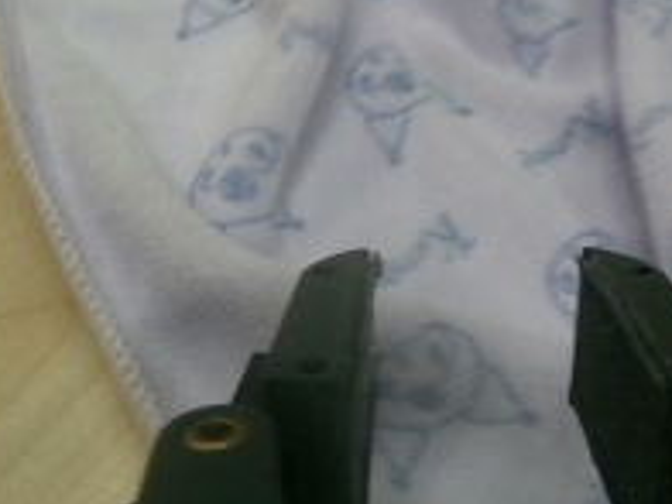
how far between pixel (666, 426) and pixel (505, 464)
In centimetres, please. 4.7
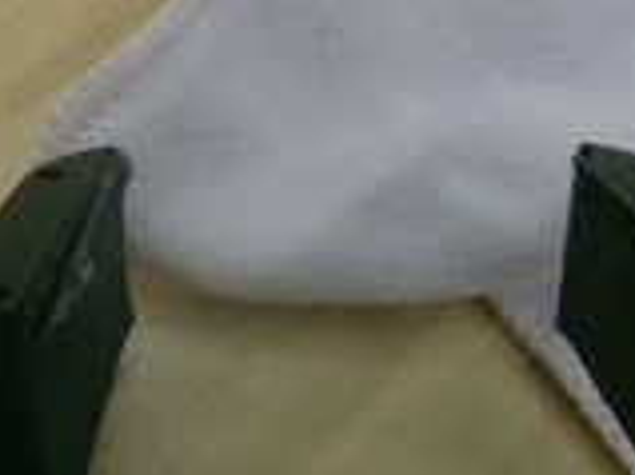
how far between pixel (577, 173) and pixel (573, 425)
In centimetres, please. 5.3
